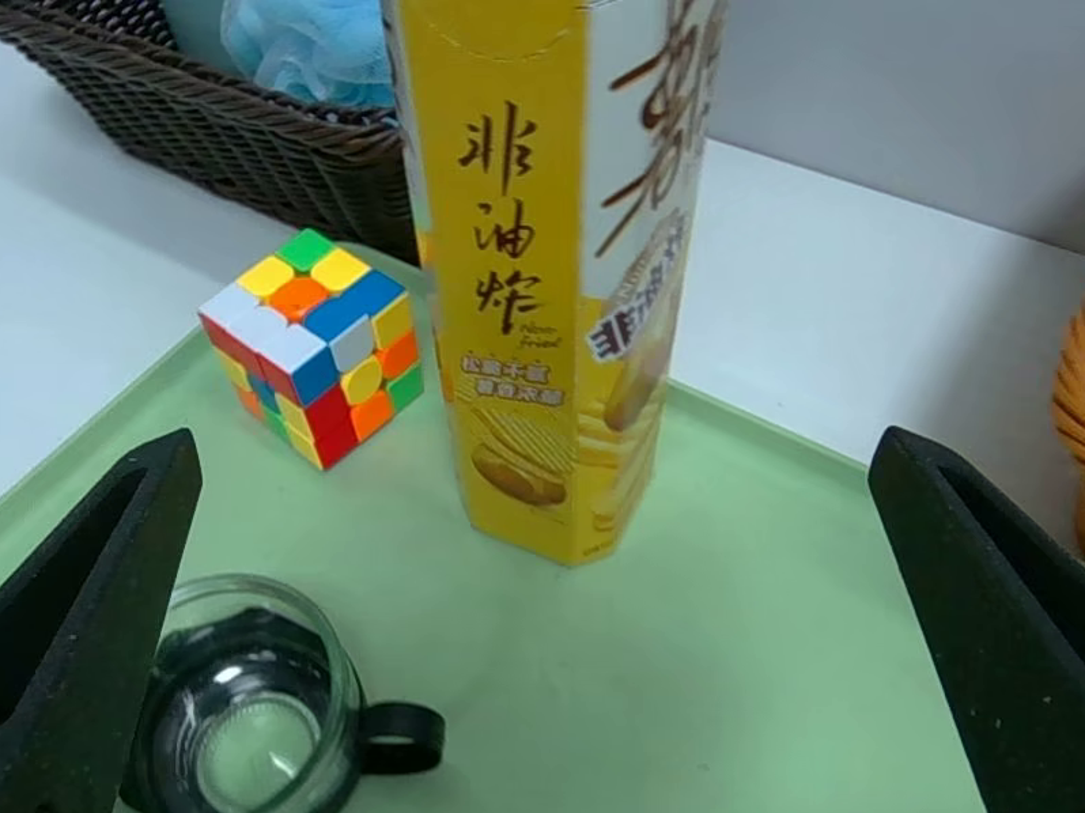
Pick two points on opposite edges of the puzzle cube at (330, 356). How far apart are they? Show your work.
Physical size ~ 7.6 cm
Endpoints: (257, 262), (383, 424)
Size in pixels = sqrt((383 - 257)**2 + (424 - 262)**2) = 205 px
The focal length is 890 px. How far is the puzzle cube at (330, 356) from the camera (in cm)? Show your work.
Distance = focal length * physical size / size in pixels = 890 * 7.6 / 205 = 33.0 cm
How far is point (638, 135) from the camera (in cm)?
17.1
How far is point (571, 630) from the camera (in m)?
0.295
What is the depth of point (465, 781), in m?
0.269
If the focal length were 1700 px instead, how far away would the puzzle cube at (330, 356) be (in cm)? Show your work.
Distance = focal length * physical size / size in pixels = 1700 * 7.6 / 205 = 63.0 cm
